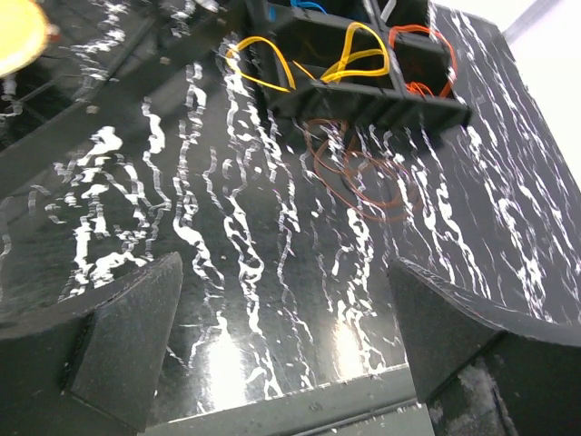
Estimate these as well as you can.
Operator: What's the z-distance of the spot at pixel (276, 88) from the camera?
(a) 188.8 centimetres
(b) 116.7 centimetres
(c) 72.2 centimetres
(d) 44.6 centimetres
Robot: d
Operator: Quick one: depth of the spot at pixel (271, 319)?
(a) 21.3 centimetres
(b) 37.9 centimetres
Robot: b
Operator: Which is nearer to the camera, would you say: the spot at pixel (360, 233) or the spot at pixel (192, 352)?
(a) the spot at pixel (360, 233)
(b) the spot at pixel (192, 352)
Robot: b
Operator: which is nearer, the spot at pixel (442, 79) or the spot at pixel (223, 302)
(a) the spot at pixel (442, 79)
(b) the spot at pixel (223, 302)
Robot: b
